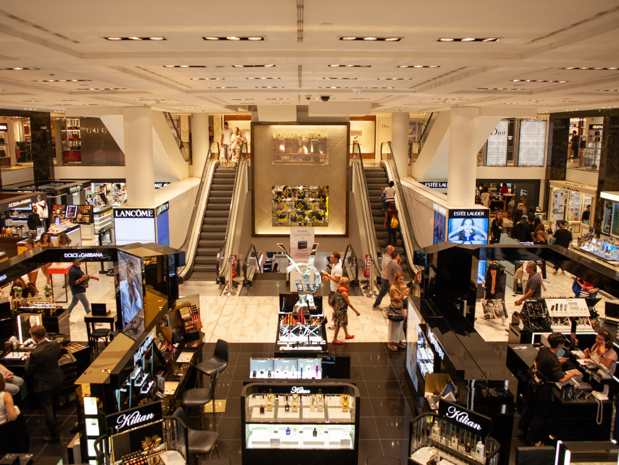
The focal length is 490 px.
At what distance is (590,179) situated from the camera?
59.3 feet

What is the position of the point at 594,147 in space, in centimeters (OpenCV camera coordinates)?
(1115, -332, 1932)

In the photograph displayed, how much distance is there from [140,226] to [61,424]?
21.7ft

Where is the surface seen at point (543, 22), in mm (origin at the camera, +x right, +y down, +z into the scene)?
(1591, -1425, 3362)

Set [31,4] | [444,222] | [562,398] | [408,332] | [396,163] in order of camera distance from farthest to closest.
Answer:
1. [396,163]
2. [444,222]
3. [408,332]
4. [562,398]
5. [31,4]

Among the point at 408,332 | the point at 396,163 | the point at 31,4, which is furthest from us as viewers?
the point at 396,163

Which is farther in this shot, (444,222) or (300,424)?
(444,222)

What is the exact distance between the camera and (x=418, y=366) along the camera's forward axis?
693 centimetres

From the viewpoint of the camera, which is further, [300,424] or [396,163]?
[396,163]

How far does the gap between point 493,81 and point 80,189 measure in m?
17.7

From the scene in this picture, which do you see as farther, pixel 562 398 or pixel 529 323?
pixel 529 323

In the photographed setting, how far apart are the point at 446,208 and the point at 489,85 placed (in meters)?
4.76

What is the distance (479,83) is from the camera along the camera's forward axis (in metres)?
6.99

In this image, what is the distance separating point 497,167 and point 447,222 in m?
10.7

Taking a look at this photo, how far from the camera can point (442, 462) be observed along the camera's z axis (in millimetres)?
4876

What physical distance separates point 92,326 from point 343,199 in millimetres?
11857

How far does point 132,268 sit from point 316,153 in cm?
1198

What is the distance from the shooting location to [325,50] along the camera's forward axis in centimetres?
463

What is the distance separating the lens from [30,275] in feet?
34.9

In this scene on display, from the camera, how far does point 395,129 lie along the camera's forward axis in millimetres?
18356

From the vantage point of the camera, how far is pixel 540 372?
6070mm

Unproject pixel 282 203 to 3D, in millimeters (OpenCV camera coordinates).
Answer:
(-1049, -1122, 18918)

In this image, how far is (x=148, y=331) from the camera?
623cm
